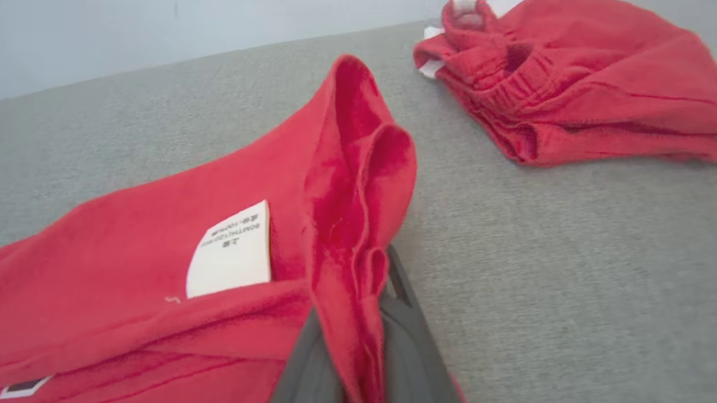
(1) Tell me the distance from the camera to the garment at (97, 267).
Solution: 6.9 inches.
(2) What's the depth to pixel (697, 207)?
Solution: 6.6 inches.
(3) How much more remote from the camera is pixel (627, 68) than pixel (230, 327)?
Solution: 1.8 inches.
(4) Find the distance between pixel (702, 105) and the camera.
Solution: 6.6 inches.
